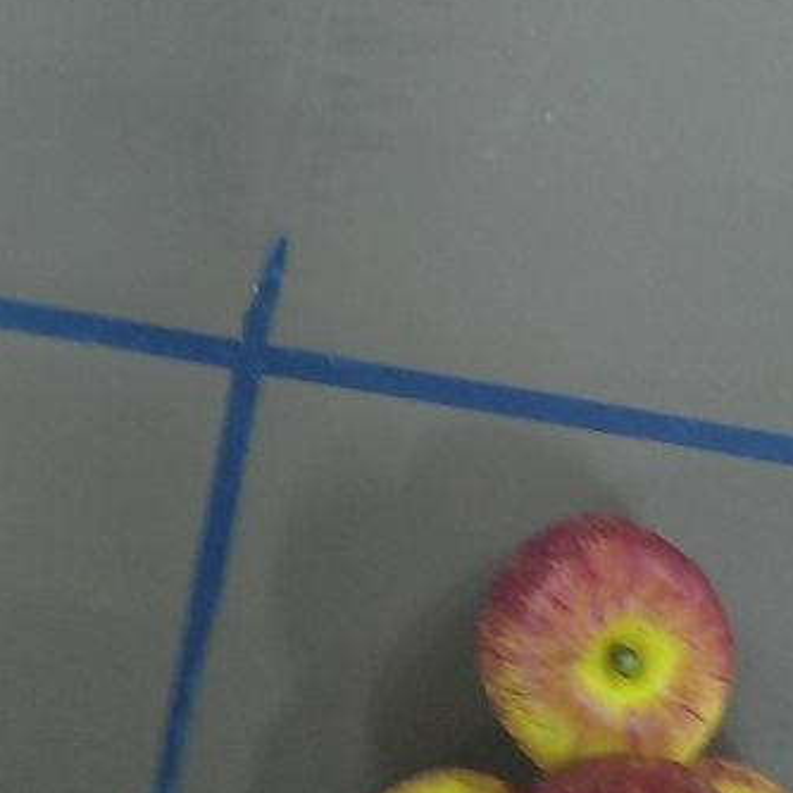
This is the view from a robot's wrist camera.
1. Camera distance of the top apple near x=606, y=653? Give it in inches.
12.0 inches
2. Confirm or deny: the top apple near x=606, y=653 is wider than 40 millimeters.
Yep
